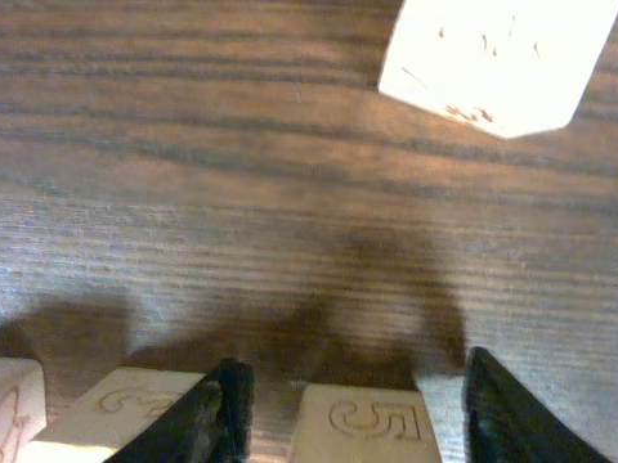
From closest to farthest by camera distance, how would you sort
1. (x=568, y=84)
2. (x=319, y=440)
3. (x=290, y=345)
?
(x=568, y=84), (x=319, y=440), (x=290, y=345)

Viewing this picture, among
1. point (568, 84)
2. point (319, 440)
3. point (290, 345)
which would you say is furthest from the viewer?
point (290, 345)

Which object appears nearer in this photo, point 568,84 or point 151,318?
point 568,84

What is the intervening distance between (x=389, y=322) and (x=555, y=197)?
4.9cm

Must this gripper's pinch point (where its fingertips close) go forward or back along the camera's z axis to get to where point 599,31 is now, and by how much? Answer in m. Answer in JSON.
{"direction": "back", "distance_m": 0.035}

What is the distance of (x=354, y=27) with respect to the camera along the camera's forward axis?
0.093 m

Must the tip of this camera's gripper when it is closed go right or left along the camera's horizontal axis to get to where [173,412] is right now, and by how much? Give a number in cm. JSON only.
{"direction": "left", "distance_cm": 3.0}

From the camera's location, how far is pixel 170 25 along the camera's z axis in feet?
0.320

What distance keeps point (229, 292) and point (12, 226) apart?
2.24 inches

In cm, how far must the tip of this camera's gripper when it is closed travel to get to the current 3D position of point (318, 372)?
1.1

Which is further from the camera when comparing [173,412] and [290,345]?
[290,345]

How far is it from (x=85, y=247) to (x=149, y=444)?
60 millimetres

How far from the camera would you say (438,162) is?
9.4 centimetres

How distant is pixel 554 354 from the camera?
97 mm

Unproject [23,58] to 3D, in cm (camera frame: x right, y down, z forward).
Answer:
(-6.7, -4.1, 10.3)

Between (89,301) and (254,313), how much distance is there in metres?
0.042

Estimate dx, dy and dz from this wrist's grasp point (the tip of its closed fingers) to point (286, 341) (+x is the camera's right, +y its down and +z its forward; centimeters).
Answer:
(-1.2, -0.6, 1.0)

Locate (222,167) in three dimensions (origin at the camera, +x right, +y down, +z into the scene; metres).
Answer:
(-0.020, -0.015, 0.101)

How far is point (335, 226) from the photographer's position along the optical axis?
9.9cm

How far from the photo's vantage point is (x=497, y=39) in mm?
61

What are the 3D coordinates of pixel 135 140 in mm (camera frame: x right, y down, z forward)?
(-41, -22, 102)

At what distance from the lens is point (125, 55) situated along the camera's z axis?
0.100 metres

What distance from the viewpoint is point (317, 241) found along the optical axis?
0.330ft

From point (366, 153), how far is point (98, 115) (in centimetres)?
6.4

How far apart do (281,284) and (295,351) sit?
0.057 feet

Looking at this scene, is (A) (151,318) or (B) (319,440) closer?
(B) (319,440)

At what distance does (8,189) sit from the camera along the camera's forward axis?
0.355 feet
